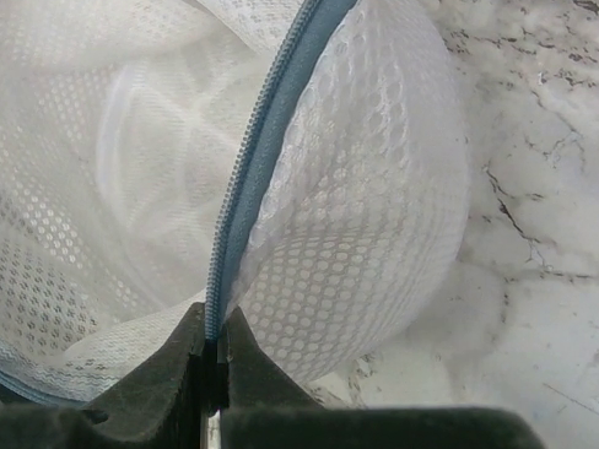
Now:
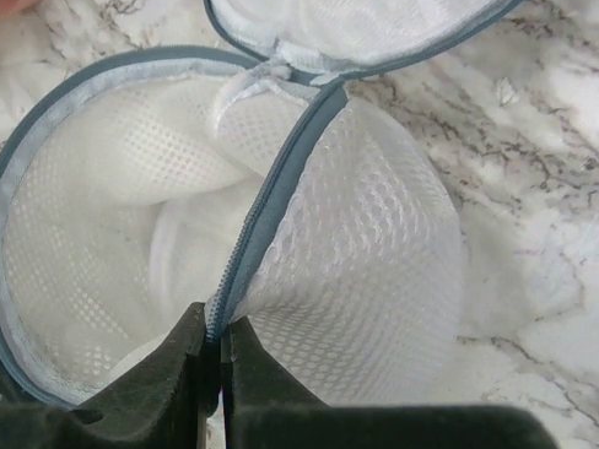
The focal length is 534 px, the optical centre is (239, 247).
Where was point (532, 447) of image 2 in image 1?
on the gripper
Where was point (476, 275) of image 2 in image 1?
[592, 187]
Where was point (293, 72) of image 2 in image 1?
out of view
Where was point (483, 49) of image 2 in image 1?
out of view
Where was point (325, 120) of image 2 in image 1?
moved
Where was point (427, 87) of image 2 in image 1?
out of view
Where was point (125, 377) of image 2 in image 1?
on the gripper
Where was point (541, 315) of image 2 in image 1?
out of view
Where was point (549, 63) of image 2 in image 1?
out of view
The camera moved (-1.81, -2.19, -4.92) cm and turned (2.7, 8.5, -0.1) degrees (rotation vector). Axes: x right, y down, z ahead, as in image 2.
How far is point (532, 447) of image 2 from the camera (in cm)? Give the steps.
Same point in image 1: it moves with the camera, so can't triangulate
Depth by eye ≈ 3.3 cm
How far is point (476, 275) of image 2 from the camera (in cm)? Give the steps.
Same point in image 1: (592, 187)
Lens distortion: small
With the camera's turn undone = (592, 187) rotated by (-2.7, -8.5, 0.1) degrees = (487, 217)
Disparity in y = 217 - 275 = -58 px
Pixels from centre = 217 - 247 = -30 px
Depth = (focal length * move down - pixels from centre * move ahead) / disparity = (534 * (-2.19) - (-30) * (-4.92)) / (-58) = (-1169.46 - 147.6) / (-58) = -1317.06 / (-58) = 22.7 cm
